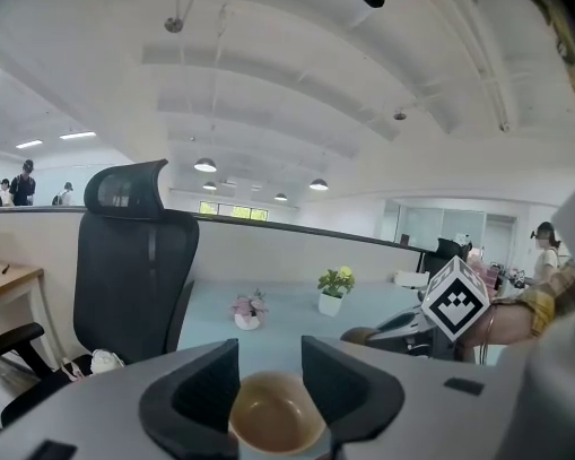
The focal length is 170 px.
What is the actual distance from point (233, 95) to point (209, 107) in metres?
0.68

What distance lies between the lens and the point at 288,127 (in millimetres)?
3978

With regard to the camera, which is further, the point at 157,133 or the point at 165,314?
the point at 157,133

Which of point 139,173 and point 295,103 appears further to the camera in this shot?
point 295,103

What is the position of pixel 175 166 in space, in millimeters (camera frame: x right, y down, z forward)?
(-3623, -2195, 4862)

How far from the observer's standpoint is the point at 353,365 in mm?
62

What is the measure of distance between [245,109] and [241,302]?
4.35 metres

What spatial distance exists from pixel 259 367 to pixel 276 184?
6158 millimetres

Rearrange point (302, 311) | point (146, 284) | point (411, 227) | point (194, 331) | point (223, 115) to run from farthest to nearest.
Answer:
point (411, 227) → point (223, 115) → point (302, 311) → point (146, 284) → point (194, 331)

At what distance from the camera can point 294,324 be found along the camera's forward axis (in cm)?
40.9

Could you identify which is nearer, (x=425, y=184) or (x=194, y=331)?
(x=194, y=331)

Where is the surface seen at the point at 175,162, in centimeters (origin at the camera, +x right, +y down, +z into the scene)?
(-361.2, -234.3, 483.2)

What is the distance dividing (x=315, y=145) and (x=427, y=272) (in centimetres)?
427.6

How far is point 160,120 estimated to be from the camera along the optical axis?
327.7cm

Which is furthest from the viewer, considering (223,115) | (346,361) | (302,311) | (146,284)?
(223,115)

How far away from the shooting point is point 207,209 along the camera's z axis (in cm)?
550.0

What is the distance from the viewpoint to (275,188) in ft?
20.17

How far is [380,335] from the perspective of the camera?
23.0cm

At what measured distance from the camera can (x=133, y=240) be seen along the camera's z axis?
364 millimetres

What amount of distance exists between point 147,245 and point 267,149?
4.99 metres

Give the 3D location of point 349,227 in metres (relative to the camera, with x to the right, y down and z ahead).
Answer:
(1.831, -0.086, 4.950)

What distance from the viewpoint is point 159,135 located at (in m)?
3.53

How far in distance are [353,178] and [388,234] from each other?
6.128 feet
